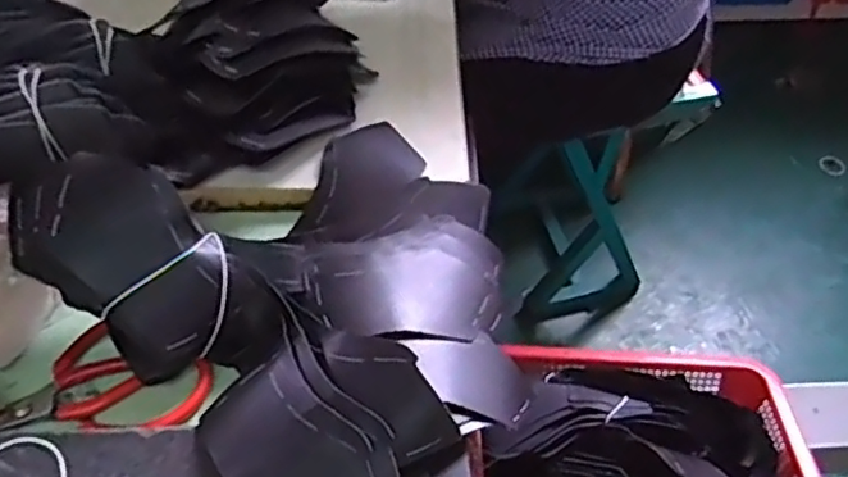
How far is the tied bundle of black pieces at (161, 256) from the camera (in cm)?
48.2
